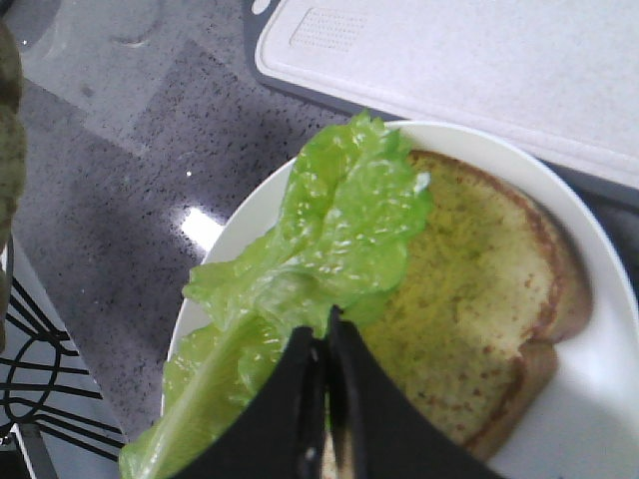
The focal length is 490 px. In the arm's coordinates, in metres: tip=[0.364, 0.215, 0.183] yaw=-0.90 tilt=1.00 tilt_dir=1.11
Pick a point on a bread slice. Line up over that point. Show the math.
Bread slice: pixel (493, 289)
Spot straight below the gripper: (414, 393)
Error right in the image ≈ 0.030 m
Error up in the image ≈ 0.026 m
Image right, in the arm's axes = (cos(yaw), sin(yaw)) = (cos(-0.90), sin(-0.90)) = (0.622, -0.783)
Image up, in the arm's axes = (-sin(yaw), cos(yaw)) = (0.783, 0.622)
Move = error right * image right + error up * image up = 0.030 * (0.622, -0.783) + 0.026 * (0.783, 0.622) = (0.039, -0.007) m
New position = tip + move = (0.364, 0.215) + (0.039, -0.007) = (0.403, 0.208) m
Length of the move = sqrt(0.039^2 + (-0.007)^2) = 0.040 m
Already lined up (within 0.02 m)? 0.040 >= 0.02, so no
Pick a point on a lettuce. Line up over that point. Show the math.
Lettuce: pixel (355, 202)
Spot straight below the gripper: (414, 393)
Error right in the image ≈ 0.000 m
Error up in the image ≈ 0.055 m
Image right, in the arm's axes = (cos(yaw), sin(yaw)) = (cos(-0.90), sin(-0.90)) = (0.622, -0.783)
Image up, in the arm's axes = (-sin(yaw), cos(yaw)) = (0.783, 0.622)
Move = error right * image right + error up * image up = 0.000 * (0.622, -0.783) + 0.055 * (0.783, 0.622) = (0.043, 0.034) m
New position = tip + move = (0.364, 0.215) + (0.043, 0.034) = (0.407, 0.249) m
Length of the move = sqrt(0.043^2 + 0.034^2) = 0.055 m
Already lined up (within 0.02 m)? 0.055 >= 0.02, so no
